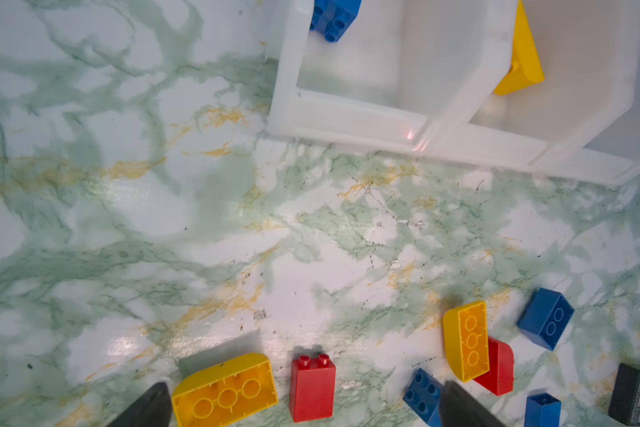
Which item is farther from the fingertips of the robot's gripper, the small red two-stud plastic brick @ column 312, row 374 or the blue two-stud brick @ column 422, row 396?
The blue two-stud brick
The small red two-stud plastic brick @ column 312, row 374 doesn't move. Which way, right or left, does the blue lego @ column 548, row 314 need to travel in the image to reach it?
Left
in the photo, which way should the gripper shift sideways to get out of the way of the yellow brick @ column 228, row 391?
Right
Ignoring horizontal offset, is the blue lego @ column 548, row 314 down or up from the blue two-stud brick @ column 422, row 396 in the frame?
Up
